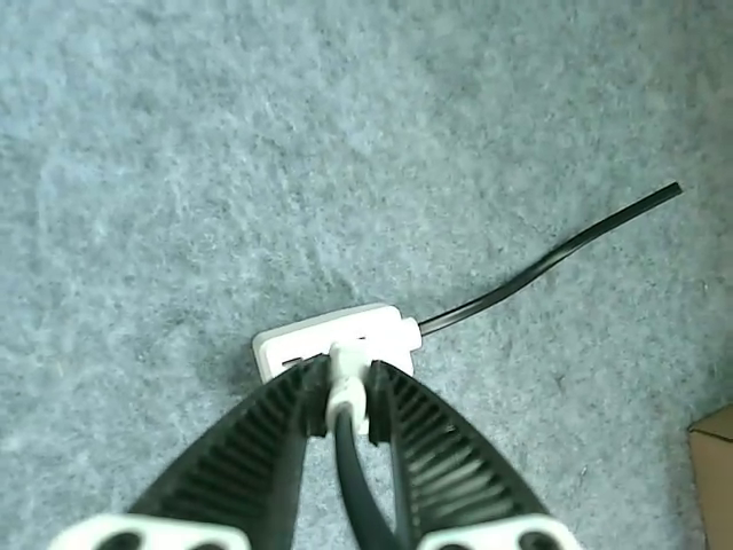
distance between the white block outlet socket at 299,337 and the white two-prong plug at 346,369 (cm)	4
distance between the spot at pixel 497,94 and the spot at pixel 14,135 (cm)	17
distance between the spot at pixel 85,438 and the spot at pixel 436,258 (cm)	13
